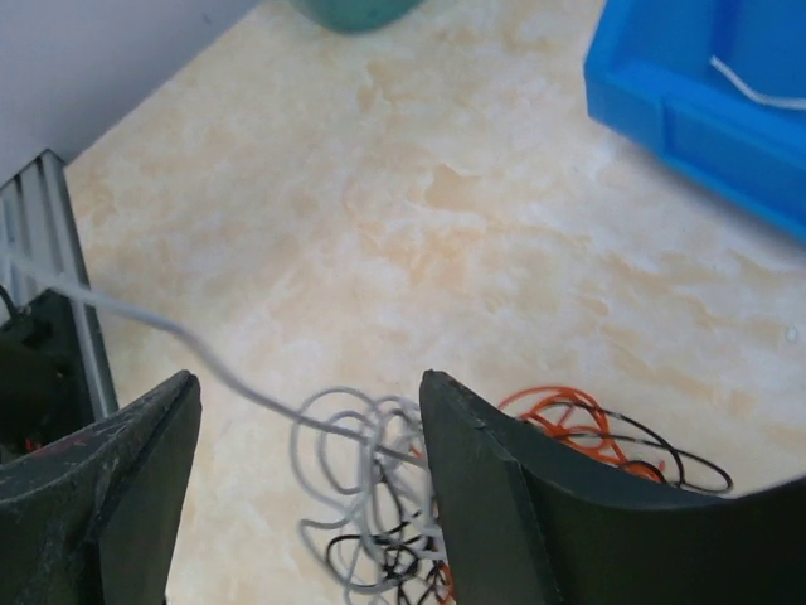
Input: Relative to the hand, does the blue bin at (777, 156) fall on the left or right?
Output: Right.
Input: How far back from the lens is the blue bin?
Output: 0.184 meters.
